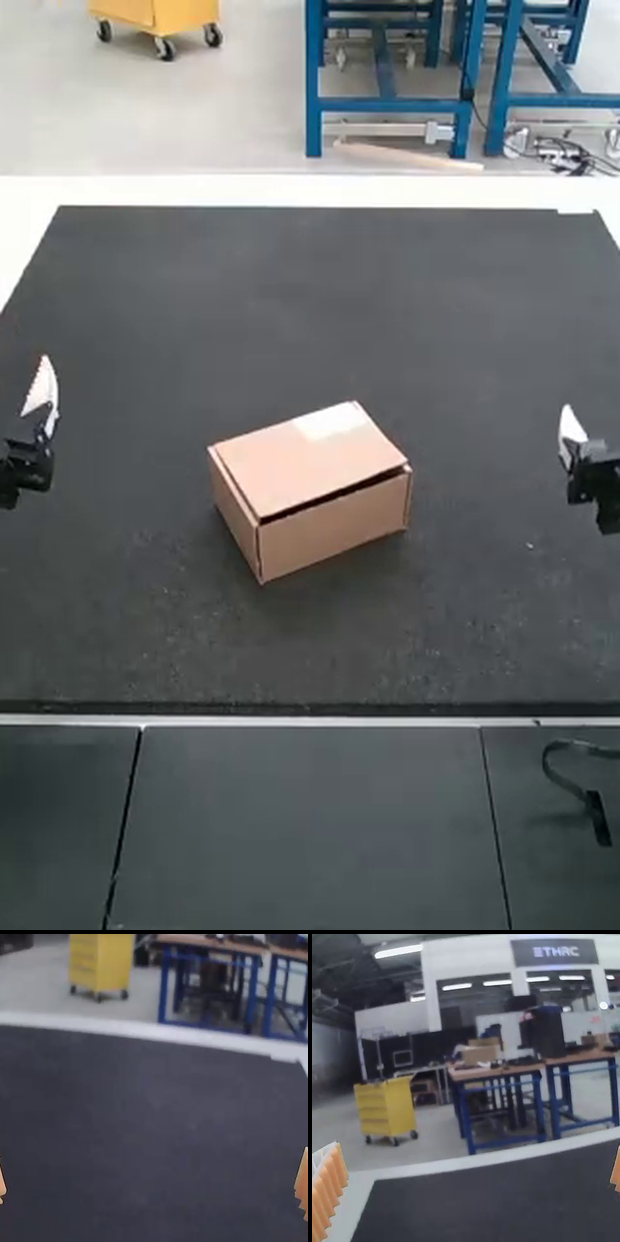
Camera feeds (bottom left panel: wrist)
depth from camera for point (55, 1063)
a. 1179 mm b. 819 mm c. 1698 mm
b
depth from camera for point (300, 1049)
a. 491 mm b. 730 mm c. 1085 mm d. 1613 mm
c
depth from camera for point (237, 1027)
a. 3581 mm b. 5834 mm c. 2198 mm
a
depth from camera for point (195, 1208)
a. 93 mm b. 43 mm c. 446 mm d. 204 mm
c
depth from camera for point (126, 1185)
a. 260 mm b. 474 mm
b
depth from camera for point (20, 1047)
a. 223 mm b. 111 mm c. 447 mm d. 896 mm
d
